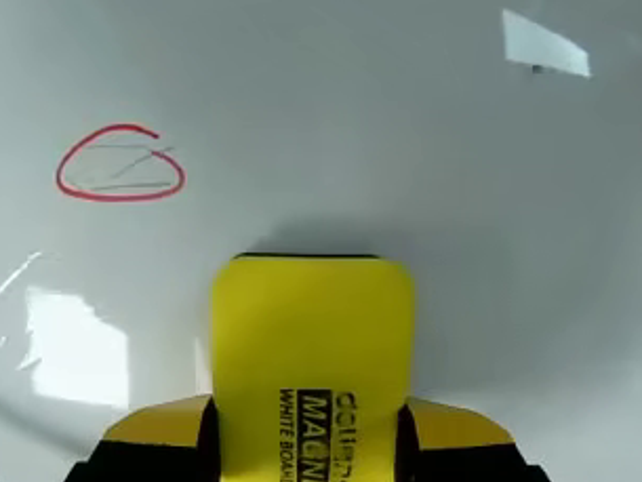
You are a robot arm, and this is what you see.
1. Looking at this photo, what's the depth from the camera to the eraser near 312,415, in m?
Roughly 0.095m from the viewpoint.
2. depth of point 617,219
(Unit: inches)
I'd say 5.4in.
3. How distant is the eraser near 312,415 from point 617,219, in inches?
About 5.0in.
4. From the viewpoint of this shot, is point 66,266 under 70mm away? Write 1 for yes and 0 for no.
0
